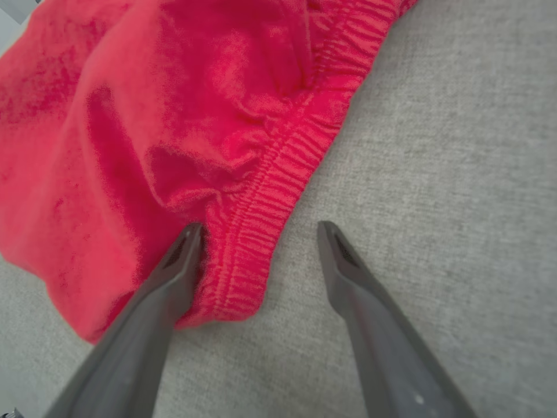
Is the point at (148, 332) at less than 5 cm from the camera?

No

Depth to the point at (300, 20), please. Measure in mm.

Maybe 96 mm.

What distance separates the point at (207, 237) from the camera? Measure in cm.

Somewhere near 10.4 cm.

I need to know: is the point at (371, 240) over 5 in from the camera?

No

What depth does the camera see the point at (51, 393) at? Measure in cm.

That's 12.8 cm.

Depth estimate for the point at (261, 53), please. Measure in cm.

The point at (261, 53) sits about 10.0 cm away.

